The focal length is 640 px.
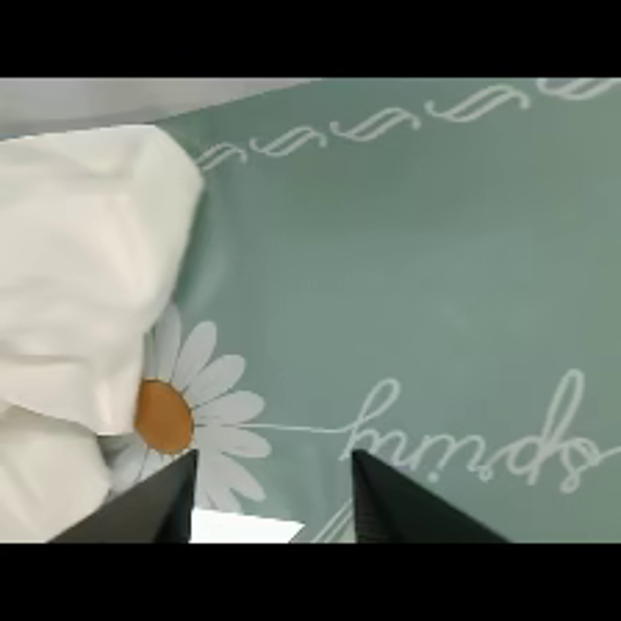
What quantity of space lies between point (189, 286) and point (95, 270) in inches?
1.67

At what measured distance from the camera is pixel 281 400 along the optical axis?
28.5 cm

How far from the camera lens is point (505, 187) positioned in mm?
215

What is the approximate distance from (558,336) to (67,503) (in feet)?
0.843

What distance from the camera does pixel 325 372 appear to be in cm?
27.0

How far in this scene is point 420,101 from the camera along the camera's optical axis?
22.0 cm

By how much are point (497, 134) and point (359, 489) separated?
0.412 ft

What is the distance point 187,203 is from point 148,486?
0.147 meters

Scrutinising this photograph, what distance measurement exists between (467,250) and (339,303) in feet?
0.179

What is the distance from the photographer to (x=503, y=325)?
22.9 cm

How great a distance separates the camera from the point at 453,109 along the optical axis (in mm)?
216

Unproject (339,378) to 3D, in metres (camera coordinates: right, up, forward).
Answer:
(0.029, -0.014, 0.267)

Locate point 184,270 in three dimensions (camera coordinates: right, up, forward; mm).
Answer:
(-39, 34, 291)

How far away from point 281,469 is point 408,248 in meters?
0.121

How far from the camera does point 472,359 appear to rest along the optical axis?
0.780ft

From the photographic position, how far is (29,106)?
12.00 inches

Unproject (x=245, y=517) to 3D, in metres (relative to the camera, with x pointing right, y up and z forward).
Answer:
(-0.012, -0.086, 0.316)

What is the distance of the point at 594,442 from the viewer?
0.225 m
